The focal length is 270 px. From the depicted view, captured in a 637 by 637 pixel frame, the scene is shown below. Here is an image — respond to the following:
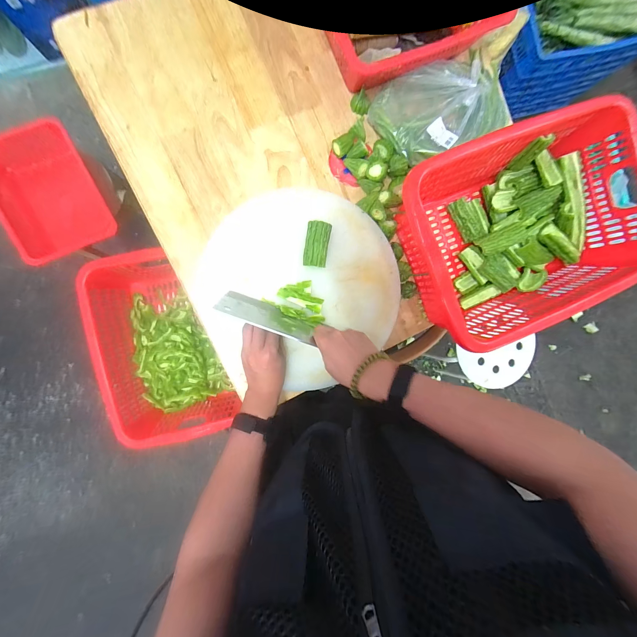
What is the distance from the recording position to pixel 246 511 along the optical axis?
0.351 meters

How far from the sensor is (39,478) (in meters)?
1.035

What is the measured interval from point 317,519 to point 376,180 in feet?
1.771

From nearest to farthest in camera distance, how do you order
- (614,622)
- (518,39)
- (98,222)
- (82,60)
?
(614,622) < (82,60) < (98,222) < (518,39)

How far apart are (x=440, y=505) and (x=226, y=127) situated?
64.8 cm

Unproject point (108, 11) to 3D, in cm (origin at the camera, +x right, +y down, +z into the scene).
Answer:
(-36.1, -52.7, 47.1)

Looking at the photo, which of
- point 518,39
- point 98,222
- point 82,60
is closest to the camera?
point 82,60

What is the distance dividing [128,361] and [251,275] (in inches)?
18.31

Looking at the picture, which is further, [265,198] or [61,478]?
[61,478]

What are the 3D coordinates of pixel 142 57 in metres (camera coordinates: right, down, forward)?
(-0.310, -0.461, 0.484)

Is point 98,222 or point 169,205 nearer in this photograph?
point 169,205

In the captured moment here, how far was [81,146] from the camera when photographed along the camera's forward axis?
3.603 ft

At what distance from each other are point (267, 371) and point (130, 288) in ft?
1.772

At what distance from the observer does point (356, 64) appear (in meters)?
0.461

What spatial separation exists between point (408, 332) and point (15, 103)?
5.266 ft

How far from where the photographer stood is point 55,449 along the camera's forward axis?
1062 millimetres

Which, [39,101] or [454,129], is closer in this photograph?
[454,129]

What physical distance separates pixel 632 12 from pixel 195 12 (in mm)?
1472

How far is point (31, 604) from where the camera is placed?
102.4 cm

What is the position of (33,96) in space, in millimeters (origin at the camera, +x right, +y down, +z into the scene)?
(-1062, -828, 1021)

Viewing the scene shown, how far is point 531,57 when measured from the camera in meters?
1.002

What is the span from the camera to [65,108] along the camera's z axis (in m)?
1.038

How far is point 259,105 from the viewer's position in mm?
518
